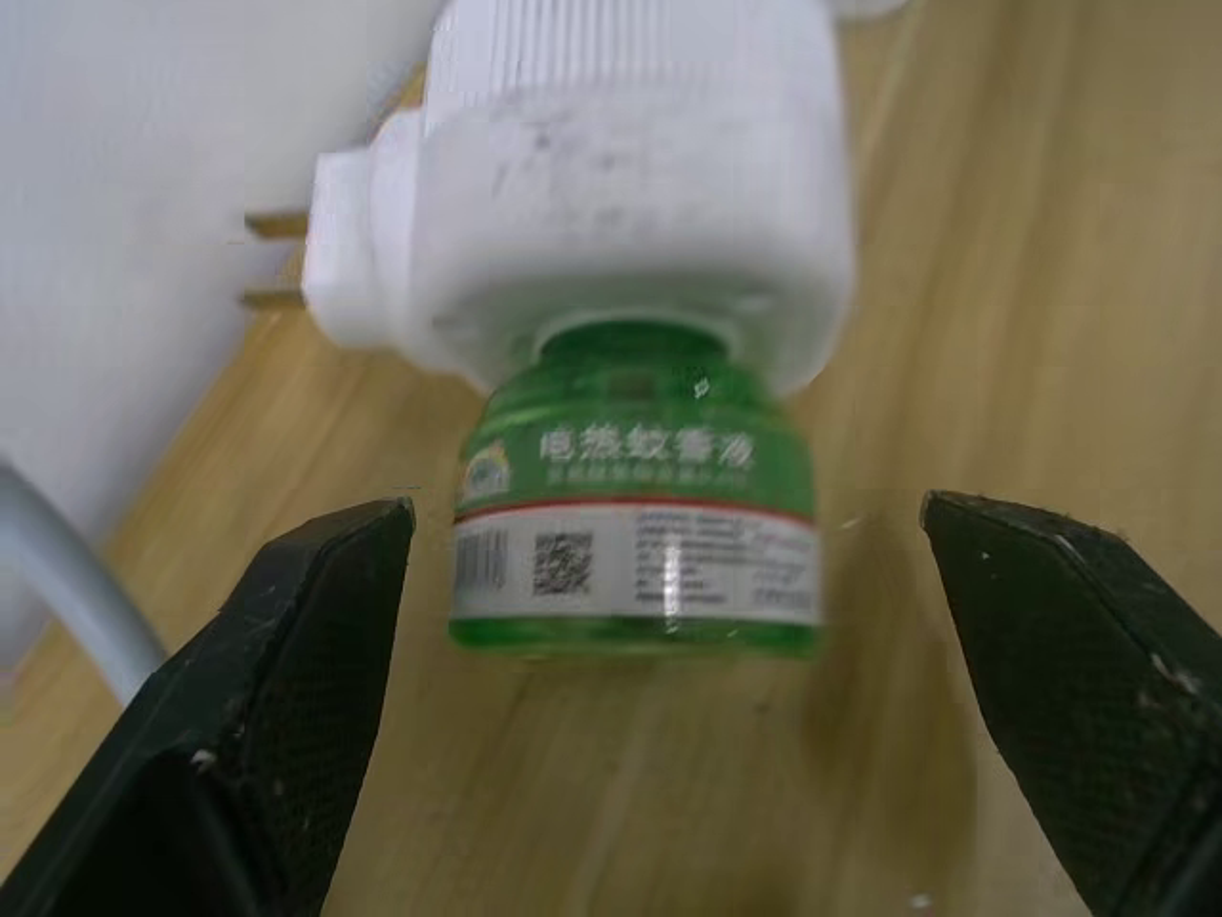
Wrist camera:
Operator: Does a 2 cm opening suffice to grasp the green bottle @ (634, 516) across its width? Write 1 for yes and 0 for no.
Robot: 0
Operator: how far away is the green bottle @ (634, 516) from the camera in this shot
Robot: 79 mm.
